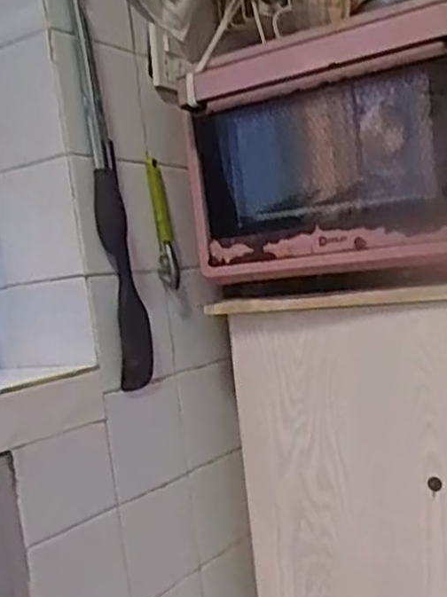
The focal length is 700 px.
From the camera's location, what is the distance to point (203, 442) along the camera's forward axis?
1.05 metres

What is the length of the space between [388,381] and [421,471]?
0.12 metres

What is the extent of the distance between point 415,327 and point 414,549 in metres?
0.30

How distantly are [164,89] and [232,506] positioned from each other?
640 mm

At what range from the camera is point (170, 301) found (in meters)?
1.02

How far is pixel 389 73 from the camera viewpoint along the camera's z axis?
0.85 metres

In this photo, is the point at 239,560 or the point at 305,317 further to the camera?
the point at 239,560

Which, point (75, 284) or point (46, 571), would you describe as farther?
point (75, 284)

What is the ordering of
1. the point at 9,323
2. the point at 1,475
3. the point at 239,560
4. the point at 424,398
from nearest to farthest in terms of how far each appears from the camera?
the point at 1,475 → the point at 424,398 → the point at 9,323 → the point at 239,560

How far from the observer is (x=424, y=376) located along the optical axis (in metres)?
0.86

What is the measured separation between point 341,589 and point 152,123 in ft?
2.36

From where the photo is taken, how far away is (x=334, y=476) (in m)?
0.96

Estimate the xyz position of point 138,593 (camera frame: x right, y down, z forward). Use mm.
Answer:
(-115, 400, 929)

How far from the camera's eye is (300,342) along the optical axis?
0.96m

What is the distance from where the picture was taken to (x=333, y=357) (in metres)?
0.93

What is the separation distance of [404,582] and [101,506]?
0.42 meters

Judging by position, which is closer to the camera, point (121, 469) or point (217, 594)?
point (121, 469)

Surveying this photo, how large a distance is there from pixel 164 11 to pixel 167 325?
45.5cm

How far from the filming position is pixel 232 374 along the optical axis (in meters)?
1.07

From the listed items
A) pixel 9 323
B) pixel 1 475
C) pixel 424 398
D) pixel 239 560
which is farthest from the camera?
pixel 239 560

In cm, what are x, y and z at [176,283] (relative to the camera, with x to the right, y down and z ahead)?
(-6.8, -2.1, 102.9)

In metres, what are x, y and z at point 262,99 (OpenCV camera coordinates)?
(0.053, -0.261, 0.957)

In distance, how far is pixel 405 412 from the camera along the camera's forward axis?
2.884 feet
